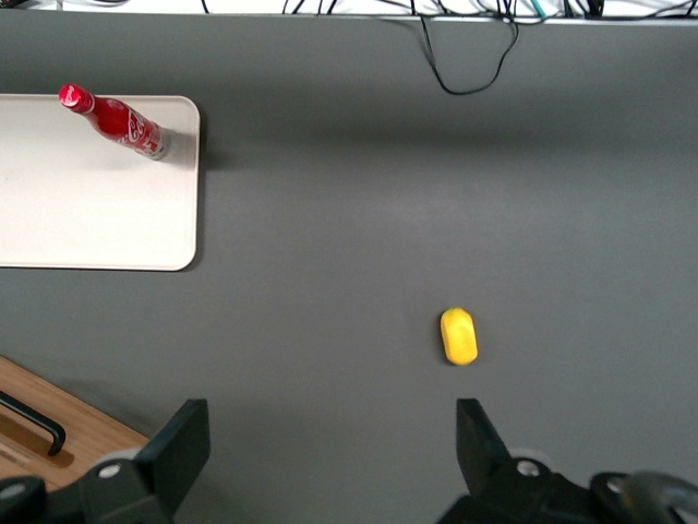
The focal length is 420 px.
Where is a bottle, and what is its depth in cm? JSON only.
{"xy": [115, 120], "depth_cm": 52.3}
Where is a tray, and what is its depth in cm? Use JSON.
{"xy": [85, 202], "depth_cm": 65.2}
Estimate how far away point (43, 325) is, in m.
0.650
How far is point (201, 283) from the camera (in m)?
0.646
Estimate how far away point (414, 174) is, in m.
0.643
